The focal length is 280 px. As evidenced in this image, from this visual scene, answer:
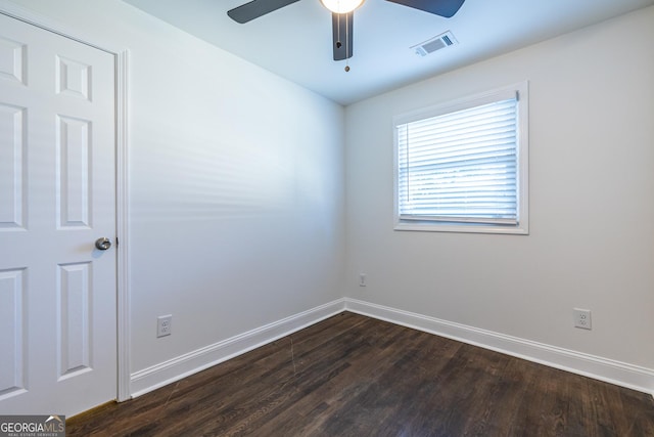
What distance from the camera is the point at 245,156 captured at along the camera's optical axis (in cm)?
235

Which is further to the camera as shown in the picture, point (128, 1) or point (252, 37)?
point (252, 37)

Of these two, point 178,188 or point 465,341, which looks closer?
point 178,188

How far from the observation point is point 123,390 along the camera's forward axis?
1.69m

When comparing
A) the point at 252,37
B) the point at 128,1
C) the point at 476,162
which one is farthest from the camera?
the point at 476,162

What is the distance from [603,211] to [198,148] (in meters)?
2.83

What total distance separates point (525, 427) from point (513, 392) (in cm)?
30

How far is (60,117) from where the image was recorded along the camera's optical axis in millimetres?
1507

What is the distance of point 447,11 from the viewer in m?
1.45

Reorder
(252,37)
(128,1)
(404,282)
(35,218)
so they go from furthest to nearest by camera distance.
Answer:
(404,282)
(252,37)
(128,1)
(35,218)

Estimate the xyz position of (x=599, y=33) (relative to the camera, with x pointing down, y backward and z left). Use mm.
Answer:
(-1246, -1911, -1834)

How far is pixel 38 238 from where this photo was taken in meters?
1.45

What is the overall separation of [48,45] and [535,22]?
2.89 m

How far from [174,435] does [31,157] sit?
158cm

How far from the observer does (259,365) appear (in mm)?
2123

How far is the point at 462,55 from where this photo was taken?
7.50 ft

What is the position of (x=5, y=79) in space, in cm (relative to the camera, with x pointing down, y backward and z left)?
(-66, -135, 153)

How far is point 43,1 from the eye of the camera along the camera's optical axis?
146 centimetres

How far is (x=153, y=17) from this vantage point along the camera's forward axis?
1.84 m

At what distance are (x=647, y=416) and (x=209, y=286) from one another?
2.76 meters

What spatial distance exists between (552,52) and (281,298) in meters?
2.90

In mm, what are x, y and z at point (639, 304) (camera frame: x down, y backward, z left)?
(547, -1810, -1991)

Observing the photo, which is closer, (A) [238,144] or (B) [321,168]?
(A) [238,144]
